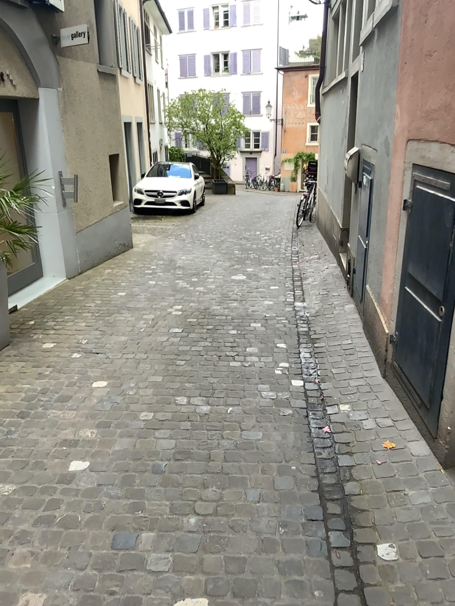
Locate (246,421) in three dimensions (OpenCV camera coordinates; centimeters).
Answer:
(12, 73, 297)

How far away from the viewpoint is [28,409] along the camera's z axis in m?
3.08

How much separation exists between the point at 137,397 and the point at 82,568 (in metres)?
1.39

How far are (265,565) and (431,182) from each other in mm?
1899

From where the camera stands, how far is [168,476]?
246cm

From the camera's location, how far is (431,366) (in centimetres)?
252

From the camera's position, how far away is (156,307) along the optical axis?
16.3 feet

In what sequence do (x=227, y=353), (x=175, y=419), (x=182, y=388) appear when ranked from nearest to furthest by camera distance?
(x=175, y=419)
(x=182, y=388)
(x=227, y=353)

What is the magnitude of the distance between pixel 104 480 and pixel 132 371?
125cm

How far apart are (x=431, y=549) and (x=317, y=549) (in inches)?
17.1

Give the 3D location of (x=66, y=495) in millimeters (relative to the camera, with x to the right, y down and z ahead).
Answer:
(-730, 905, 2305)

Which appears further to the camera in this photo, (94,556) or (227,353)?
(227,353)

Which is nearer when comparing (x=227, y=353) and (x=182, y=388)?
(x=182, y=388)

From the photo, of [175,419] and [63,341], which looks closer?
[175,419]

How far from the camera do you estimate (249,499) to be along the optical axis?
2291 mm

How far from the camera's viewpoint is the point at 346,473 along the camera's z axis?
2453mm

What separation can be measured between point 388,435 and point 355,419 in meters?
0.25

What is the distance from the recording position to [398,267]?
10.1ft

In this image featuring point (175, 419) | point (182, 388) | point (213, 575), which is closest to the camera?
point (213, 575)

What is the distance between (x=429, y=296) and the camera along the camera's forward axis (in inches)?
100

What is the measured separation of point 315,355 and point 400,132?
5.67 feet

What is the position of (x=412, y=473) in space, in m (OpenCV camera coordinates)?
(0.88, 0.84, 2.40)

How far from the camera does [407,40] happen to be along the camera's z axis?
2615 millimetres
